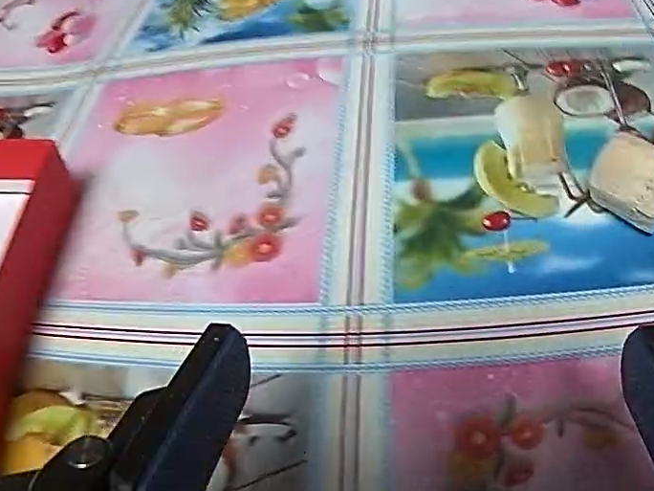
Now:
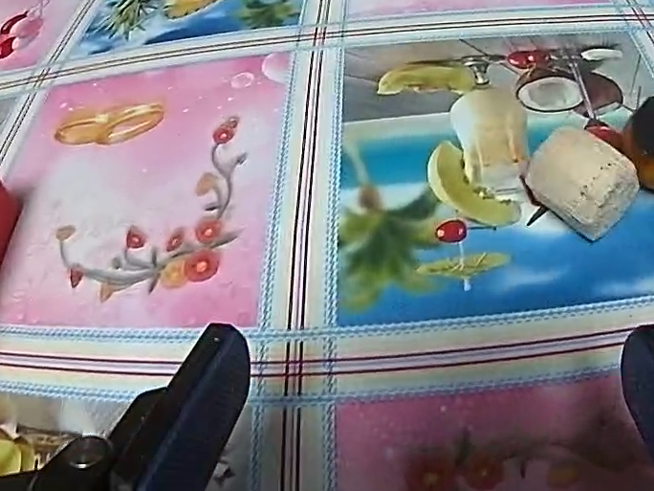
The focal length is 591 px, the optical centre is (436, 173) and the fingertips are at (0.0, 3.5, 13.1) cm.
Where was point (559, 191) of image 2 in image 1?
[622, 186]
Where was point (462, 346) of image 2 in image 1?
[507, 322]
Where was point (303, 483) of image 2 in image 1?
[361, 442]
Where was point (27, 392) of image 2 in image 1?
[91, 362]
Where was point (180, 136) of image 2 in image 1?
[239, 130]
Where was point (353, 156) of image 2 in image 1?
[405, 152]
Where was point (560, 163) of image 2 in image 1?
[623, 162]
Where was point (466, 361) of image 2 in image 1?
[511, 335]
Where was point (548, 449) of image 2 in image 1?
[585, 414]
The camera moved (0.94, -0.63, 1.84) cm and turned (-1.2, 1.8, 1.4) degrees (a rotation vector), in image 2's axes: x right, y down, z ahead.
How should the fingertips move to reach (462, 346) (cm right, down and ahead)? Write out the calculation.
Same point in image 1: (507, 322)
Lens distortion: small
Corrected for the turn = (507, 322) rotated by (1.2, -1.8, -1.4) degrees = (491, 307)
Parallax in y = 307 − 346 = -39 px
Pixels from centre = 307 − 173 = 134 px
Depth = (focal length × move down − pixels from centre × move ahead) ÷ parallax = (591 × (-0.63) − 134 × 1.84) ÷ (-39) = (-372.33 − 246.56) ÷ (-39) = -618.89 ÷ (-39) = 15.9 cm
Right of the camera = (x − centre x) × depth ÷ focal length = (462 − 436) × 15.9 ÷ 591 = 0.7 cm
Down from the camera = (y − centre y) × depth ÷ focal length = (346 − 173) × 15.9 ÷ 591 = 4.7 cm
From the fingertips = (right, down, depth) − fingertips = (0.7, 4.7, 15.9) − (0.0, 3.5, 13.1) = (0.7, 1.2, 2.8) cm
Between the fingers? no
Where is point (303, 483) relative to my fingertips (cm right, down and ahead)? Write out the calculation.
Same point in image 1: (361, 442)
Lens distortion: too large to triangulate
Depth by eye ≈ 12.5 cm
Right of the camera ≈ -3.2 cm
Down from the camera ≈ 7.4 cm
From the fingertips = (right, down, depth) − fingertips = (-3.2, 7.4, 12.5) − (0.0, 3.5, 13.1) = (-3.2, 3.9, -0.6) cm
Between the fingers? no
